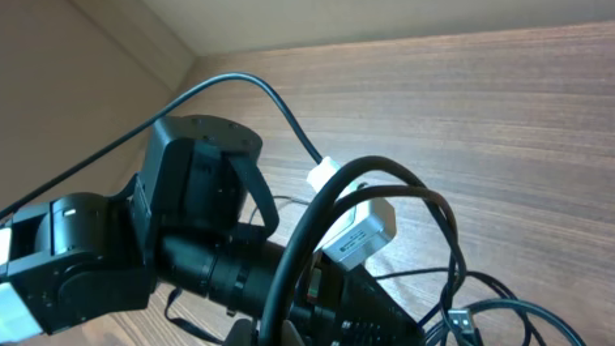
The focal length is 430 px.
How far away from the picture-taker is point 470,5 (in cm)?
56.8

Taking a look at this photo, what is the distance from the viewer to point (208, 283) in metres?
0.276

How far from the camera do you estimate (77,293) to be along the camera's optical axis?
0.779 feet

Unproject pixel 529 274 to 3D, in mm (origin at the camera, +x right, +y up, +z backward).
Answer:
(198, -92, -397)

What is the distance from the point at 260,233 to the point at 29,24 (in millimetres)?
783

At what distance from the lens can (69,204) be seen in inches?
10.28

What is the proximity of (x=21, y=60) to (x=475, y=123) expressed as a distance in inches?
32.16

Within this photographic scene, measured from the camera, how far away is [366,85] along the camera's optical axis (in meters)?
0.649

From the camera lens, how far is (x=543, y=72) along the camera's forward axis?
0.498 meters

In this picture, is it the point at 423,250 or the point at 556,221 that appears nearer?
the point at 556,221

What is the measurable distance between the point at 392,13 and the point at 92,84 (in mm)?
643

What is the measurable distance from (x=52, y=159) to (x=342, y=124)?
62.5cm

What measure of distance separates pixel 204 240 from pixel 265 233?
43 mm

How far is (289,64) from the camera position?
795 mm

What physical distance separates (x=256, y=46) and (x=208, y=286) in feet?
2.316

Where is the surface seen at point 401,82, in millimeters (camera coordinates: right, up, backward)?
(130, 126, -612)

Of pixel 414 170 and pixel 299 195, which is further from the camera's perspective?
pixel 299 195

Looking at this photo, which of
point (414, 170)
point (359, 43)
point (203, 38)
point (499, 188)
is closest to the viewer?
point (499, 188)

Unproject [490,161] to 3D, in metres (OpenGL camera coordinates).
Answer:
(0.195, 0.012, -0.477)

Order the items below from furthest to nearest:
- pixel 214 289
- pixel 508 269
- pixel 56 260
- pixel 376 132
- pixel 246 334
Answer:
pixel 376 132, pixel 508 269, pixel 214 289, pixel 56 260, pixel 246 334

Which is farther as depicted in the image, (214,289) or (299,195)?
(299,195)

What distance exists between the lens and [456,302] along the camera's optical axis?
41.7 cm

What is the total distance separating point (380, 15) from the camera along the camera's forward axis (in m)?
0.653
